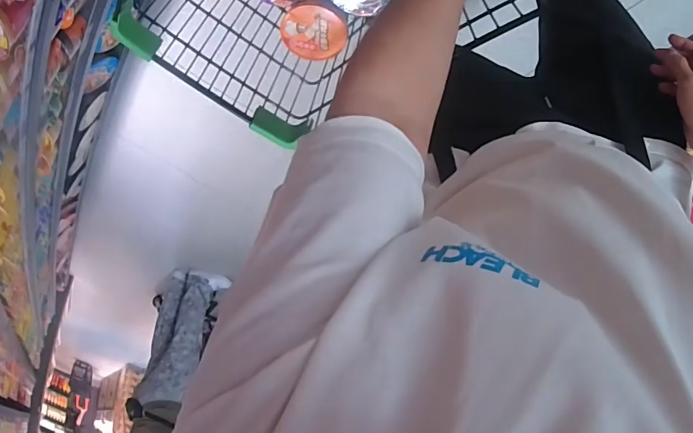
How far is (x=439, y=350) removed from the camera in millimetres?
217

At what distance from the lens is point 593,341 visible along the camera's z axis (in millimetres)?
199

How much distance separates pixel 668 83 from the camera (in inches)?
18.40

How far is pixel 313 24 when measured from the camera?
0.70 meters

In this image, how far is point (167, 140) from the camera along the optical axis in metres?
1.95

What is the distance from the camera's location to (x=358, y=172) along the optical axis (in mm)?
302

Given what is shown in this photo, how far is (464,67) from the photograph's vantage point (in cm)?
75.5

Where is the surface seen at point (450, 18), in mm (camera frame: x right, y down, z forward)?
(94, -190, 406)

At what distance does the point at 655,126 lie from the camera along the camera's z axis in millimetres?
462

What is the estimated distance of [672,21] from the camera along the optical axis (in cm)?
102.4
